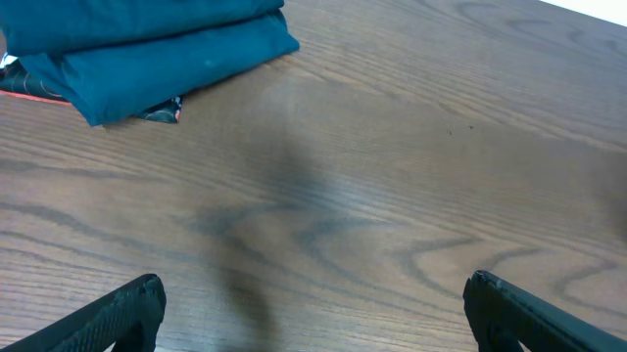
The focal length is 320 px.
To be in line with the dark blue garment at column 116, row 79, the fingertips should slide 175 millimeters left.
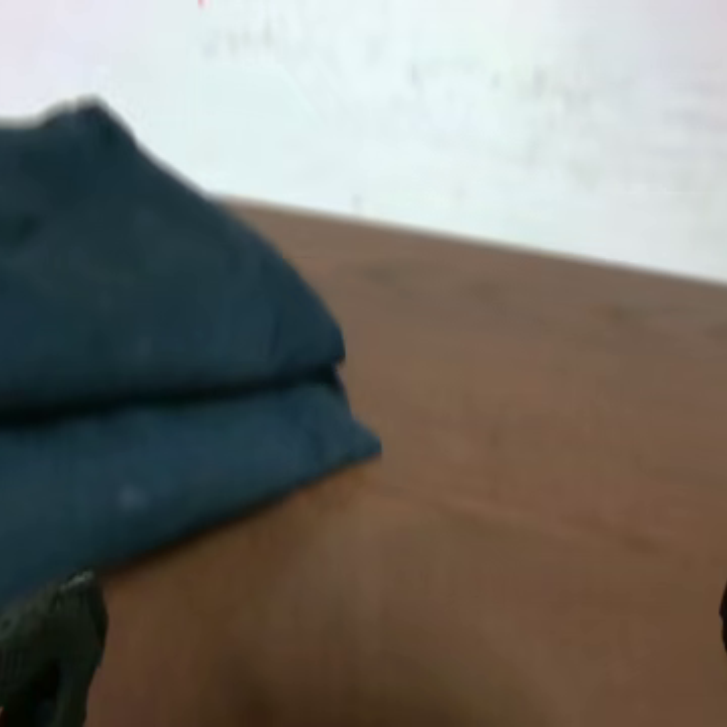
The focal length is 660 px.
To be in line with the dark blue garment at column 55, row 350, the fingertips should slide 121 millimeters left.
